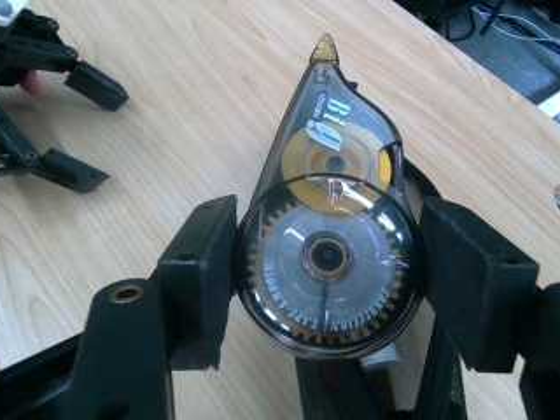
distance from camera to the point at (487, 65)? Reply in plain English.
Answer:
The depth is 1.496 metres.
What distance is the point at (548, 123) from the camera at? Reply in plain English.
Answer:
About 0.383 metres.
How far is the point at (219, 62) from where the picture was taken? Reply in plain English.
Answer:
I'd say 0.359 metres.
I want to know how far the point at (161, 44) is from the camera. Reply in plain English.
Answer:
The depth is 0.361 metres.
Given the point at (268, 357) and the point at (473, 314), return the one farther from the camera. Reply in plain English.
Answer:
The point at (268, 357).
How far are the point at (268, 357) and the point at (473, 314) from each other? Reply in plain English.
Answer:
0.171 metres or so.
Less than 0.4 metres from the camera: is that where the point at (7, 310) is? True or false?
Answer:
true
